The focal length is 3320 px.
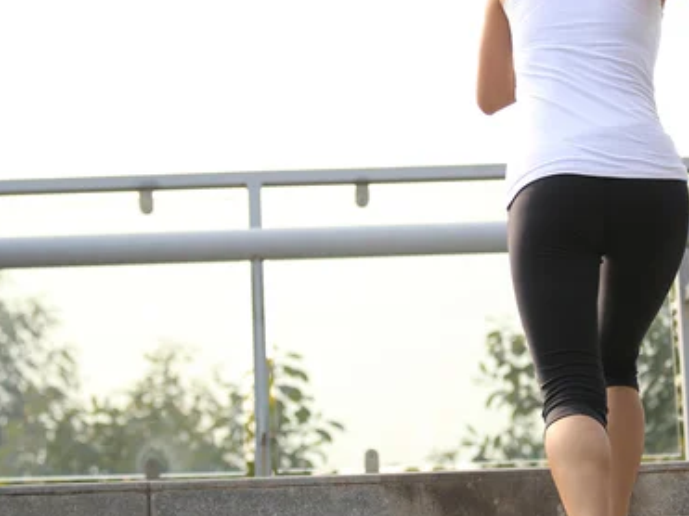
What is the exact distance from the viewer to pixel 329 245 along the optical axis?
12570mm

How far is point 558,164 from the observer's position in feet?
21.4

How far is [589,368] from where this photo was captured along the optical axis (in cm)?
650

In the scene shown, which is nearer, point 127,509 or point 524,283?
point 524,283

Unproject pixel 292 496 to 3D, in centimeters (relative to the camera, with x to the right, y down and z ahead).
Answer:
(-14, 66, 918)

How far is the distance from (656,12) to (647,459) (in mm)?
5579

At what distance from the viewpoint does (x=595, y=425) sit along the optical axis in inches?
250

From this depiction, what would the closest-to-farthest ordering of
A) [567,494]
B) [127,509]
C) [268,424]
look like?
[567,494] → [127,509] → [268,424]

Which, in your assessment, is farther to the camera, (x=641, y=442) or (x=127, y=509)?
(x=127, y=509)

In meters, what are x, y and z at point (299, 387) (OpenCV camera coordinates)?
(-0.16, 0.48, 12.28)

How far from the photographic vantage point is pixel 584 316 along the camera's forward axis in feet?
21.4

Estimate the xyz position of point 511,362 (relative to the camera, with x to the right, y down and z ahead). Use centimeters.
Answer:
(63, 39, 1245)

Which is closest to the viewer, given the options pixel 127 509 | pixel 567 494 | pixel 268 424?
pixel 567 494

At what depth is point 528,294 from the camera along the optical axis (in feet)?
21.5

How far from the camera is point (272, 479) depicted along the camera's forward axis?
921cm

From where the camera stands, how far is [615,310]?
6879mm

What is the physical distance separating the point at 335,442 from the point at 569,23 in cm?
558

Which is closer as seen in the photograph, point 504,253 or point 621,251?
point 621,251

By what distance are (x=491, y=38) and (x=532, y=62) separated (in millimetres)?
387

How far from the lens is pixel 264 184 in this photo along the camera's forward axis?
1295cm

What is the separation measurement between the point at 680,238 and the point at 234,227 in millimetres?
6067

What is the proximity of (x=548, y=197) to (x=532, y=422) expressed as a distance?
5951 mm

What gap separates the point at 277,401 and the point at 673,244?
5585mm
